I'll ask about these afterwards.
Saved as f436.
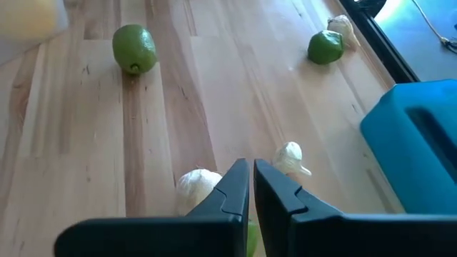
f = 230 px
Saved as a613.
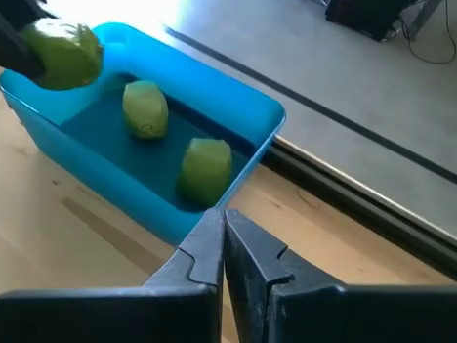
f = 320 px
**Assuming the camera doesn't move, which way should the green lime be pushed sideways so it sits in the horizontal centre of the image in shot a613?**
right

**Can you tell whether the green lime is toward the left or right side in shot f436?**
left

